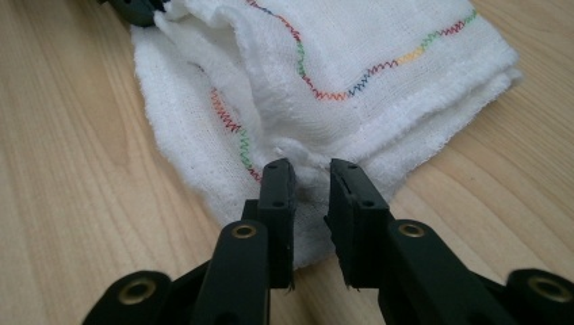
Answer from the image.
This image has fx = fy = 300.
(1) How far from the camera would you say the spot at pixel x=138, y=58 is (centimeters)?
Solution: 13 centimeters
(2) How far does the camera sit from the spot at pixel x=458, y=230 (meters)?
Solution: 0.11 meters
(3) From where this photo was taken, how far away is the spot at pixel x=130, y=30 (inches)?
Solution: 6 inches
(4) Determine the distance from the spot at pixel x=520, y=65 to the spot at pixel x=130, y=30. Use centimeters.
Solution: 21 centimeters
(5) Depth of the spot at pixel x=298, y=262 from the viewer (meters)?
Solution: 0.10 meters
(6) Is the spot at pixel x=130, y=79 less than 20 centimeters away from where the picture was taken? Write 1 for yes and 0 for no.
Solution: 1
